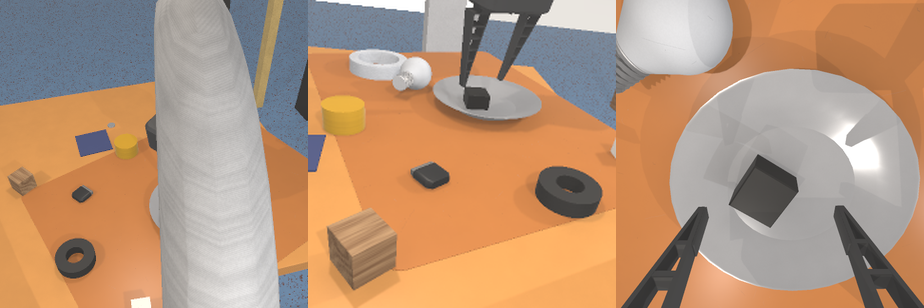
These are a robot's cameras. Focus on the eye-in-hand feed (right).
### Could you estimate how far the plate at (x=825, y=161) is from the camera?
17.2 cm

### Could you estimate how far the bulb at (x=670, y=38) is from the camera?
10.4 cm

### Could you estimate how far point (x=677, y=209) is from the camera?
17.2 cm

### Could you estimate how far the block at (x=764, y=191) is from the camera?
15.5 cm

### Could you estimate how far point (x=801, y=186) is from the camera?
18.0 cm

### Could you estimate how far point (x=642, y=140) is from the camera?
17.7 cm

